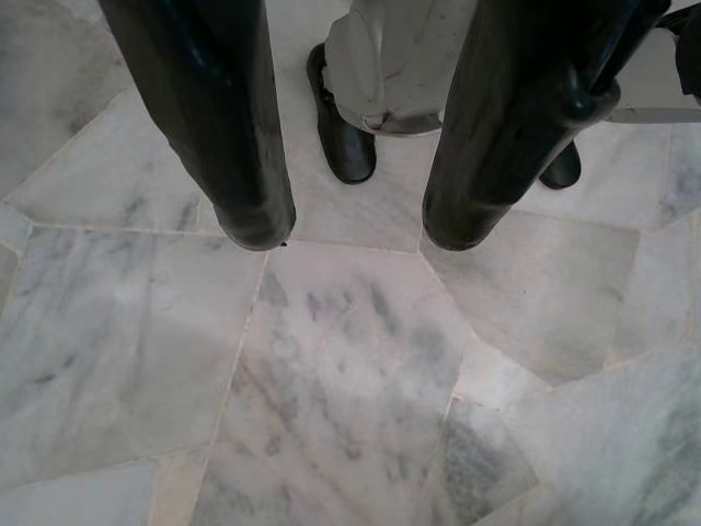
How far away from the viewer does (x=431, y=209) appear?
97 mm

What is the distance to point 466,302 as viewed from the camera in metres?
0.63

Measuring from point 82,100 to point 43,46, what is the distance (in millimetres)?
83

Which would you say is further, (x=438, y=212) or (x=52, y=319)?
(x=52, y=319)

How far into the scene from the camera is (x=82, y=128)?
1.881 ft

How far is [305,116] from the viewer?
600 millimetres

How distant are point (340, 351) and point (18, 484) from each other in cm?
46.2

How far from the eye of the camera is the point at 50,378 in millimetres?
578

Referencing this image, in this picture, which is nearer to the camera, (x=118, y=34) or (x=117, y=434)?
(x=118, y=34)

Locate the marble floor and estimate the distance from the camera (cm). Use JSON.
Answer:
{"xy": [329, 373], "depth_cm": 61.5}

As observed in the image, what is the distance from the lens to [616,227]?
2.144 feet

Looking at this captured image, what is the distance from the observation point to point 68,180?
0.57 m

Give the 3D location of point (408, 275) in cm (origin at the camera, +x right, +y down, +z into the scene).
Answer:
(7.8, 2.1, 62.2)

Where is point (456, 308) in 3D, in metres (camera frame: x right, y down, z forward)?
(0.150, 0.069, 0.631)

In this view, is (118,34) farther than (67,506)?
No

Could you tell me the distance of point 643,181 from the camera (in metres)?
0.66

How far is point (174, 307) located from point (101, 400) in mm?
160

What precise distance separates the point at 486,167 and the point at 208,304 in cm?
57.7
